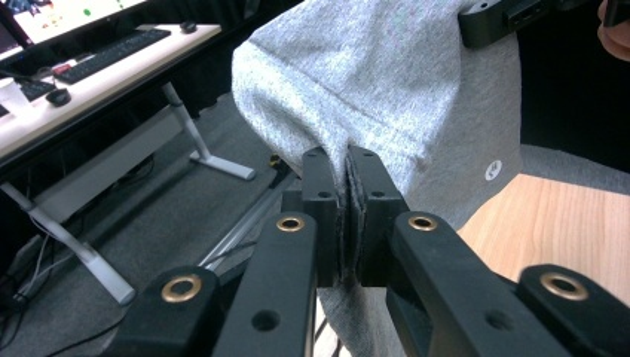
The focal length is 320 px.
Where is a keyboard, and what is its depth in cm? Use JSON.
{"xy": [143, 39], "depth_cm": 129.4}
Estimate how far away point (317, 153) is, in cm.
11.8
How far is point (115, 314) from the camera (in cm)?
125.4
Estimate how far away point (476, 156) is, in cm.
21.0
